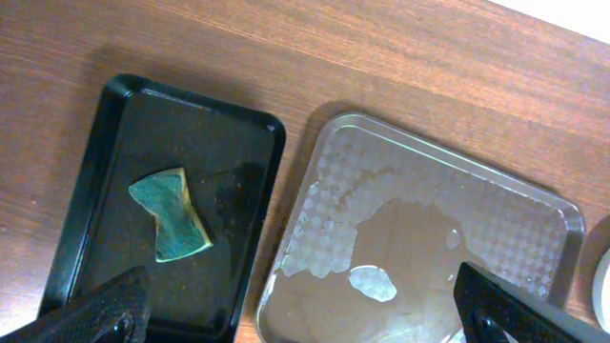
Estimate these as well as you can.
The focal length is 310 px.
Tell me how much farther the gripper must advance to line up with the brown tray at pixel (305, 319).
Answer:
Around 18.9 centimeters forward.
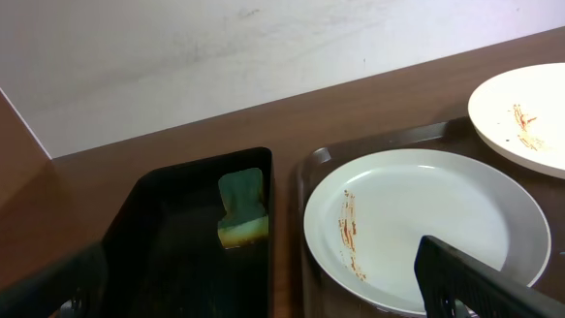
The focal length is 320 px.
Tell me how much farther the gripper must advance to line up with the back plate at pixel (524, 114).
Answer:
Around 25.9 centimeters forward.
